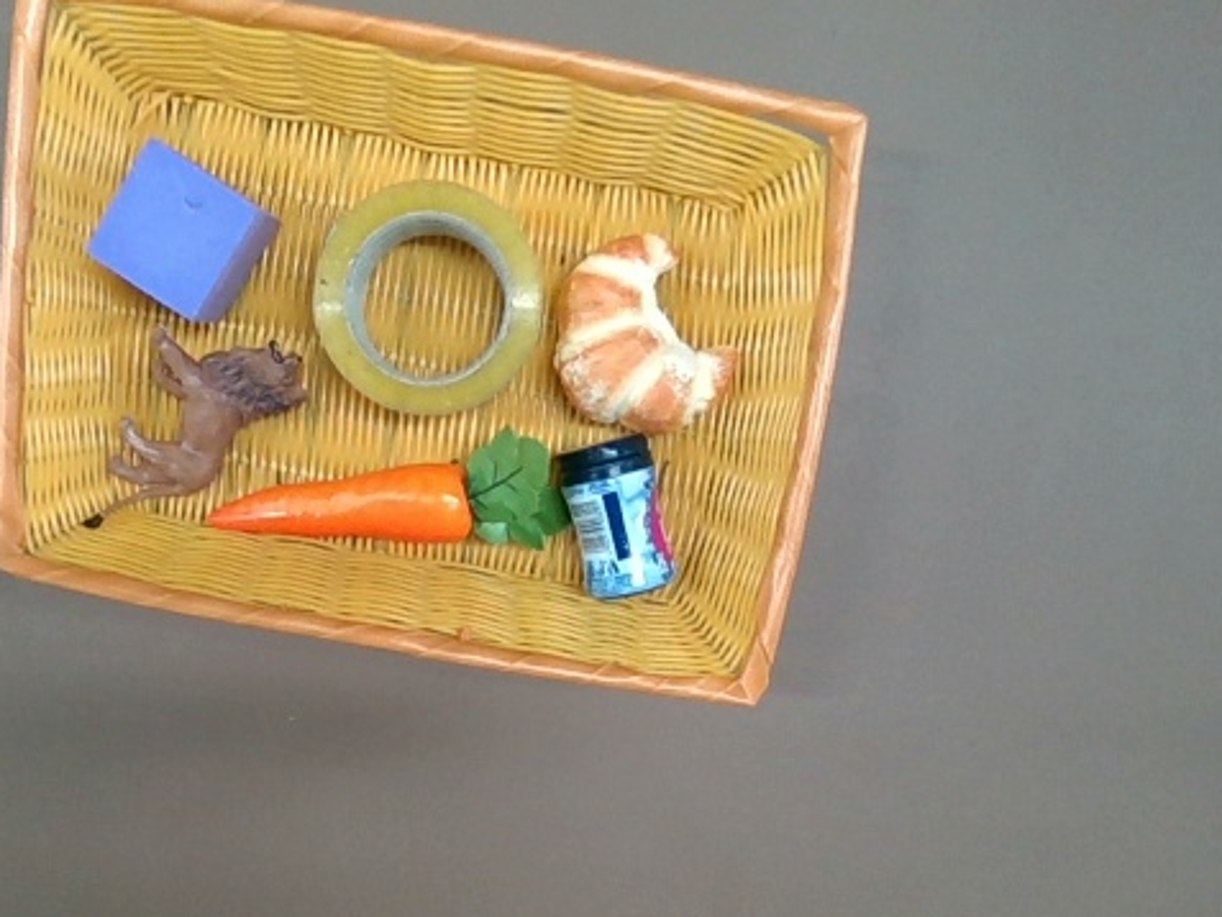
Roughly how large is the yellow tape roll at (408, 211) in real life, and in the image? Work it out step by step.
Physical span ≈ 11.0 cm
Opposite edges: (427, 180), (427, 413)
Apparent span = 413 − 180 = 233 px
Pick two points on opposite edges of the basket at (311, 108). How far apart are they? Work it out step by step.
Physical span ≈ 38.9 cm
Opposite edges: (0, 268), (825, 409)
Apparent span = √((825 − 0)² + (409 − 268)²) = 837 px
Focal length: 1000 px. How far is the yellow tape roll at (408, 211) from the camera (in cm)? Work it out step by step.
Distance = focal length × physical span ÷ apparent span = 1000 × 11.0 ÷ 233 = 47.2 cm
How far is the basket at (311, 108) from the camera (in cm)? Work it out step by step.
Distance = focal length × physical span ÷ apparent span = 1000 × 38.9 ÷ 837 = 46.5 cm
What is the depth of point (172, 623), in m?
0.552
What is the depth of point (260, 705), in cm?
55.8
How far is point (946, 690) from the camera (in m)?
0.549
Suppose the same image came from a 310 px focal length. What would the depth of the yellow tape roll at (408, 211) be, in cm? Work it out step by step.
Distance = focal length × physical span ÷ apparent span = 310 × 11.0 ÷ 233 = 14.6 cm
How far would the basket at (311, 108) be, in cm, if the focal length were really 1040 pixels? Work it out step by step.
Distance = focal length × physical span ÷ apparent span = 1040 × 38.9 ÷ 837 = 48.3 cm
